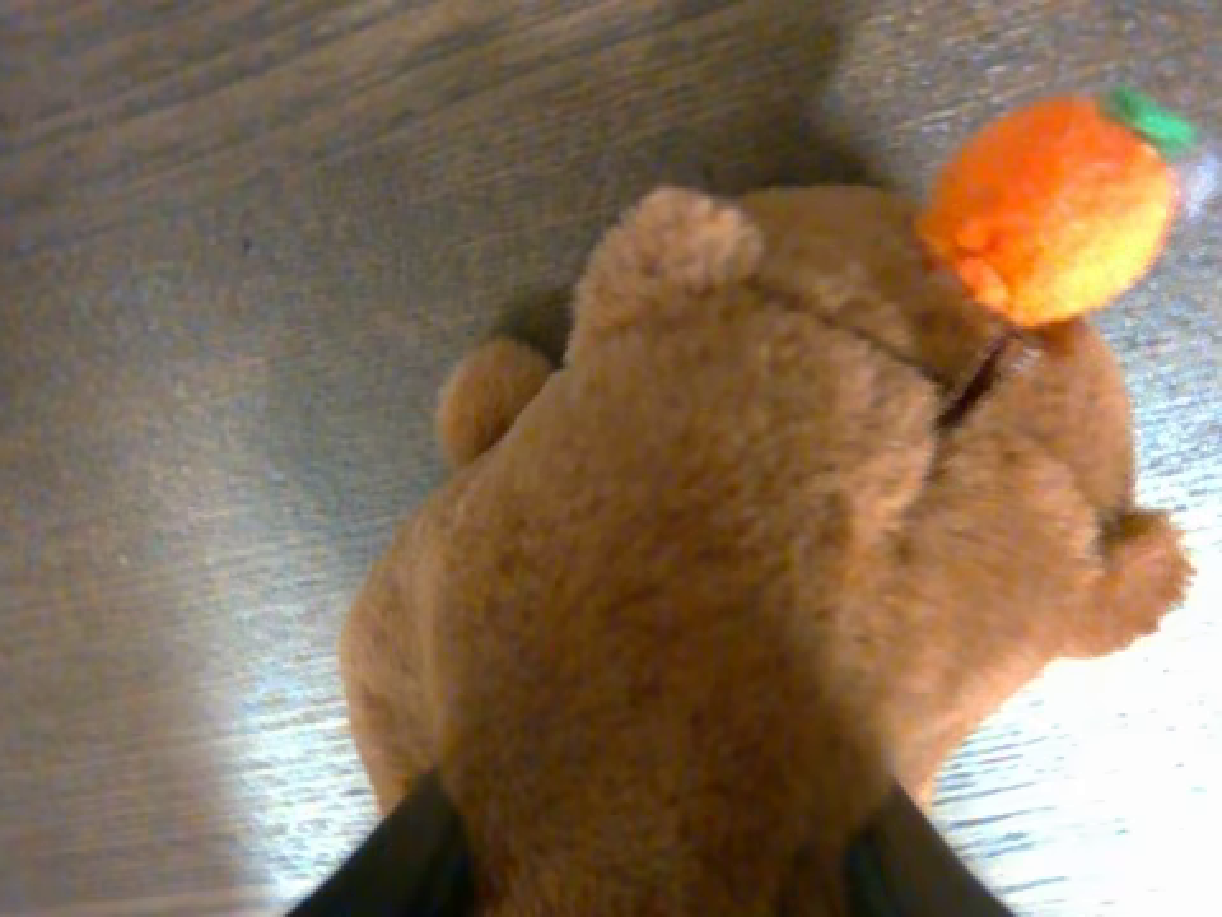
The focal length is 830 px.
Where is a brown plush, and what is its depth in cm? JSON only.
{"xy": [729, 582], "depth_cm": 7.6}
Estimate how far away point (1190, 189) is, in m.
0.121
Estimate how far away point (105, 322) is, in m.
0.142
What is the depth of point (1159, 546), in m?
0.097
